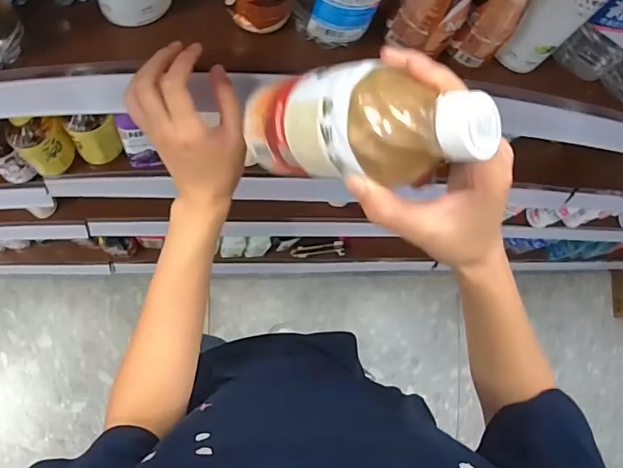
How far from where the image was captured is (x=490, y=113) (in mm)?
206

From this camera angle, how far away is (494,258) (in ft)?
0.970

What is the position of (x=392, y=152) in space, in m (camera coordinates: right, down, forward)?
(0.040, -0.039, 0.236)

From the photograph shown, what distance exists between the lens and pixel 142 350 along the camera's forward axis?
38.4 cm

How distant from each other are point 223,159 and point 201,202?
0.128ft

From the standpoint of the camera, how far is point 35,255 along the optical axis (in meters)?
1.298

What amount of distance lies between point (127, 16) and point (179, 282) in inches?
9.23

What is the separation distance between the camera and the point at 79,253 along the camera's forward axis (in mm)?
1238

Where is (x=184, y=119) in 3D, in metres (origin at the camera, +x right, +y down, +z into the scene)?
(-0.090, -0.084, 0.343)

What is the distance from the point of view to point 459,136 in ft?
0.661

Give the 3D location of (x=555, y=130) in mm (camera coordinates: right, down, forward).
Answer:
(455, -187, 814)

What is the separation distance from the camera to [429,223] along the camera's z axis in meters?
0.265

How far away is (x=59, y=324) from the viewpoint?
1.386m

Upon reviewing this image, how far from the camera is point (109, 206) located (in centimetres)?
96.7
